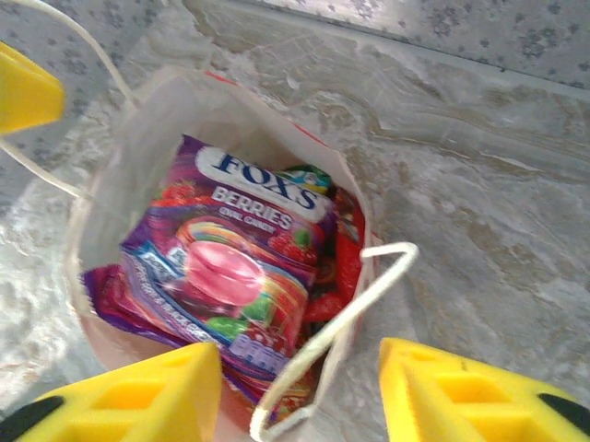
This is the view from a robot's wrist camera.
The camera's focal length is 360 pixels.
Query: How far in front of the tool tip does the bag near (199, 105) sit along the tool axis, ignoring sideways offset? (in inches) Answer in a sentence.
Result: Depth-wise, along the approach, the bag near (199, 105) lies in front of the fingers by 8.4 inches.
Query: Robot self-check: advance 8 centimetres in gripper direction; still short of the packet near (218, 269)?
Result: Yes.
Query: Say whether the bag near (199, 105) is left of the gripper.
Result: Yes.
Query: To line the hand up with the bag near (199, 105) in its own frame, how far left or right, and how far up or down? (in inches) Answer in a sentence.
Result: Aligning the claw with the bag near (199, 105) in the end effector's frame takes 2.9 inches left and 1.4 inches up.
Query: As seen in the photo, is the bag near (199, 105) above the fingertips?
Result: Yes.
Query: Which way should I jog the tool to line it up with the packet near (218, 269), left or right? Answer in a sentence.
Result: To center on the packet near (218, 269), the arm must translate left.
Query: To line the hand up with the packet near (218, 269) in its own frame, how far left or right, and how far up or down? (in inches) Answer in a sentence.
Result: The sideways and vertical offset from the gripper's axis to the packet near (218, 269) is 1.8 inches left and 1.8 inches down.
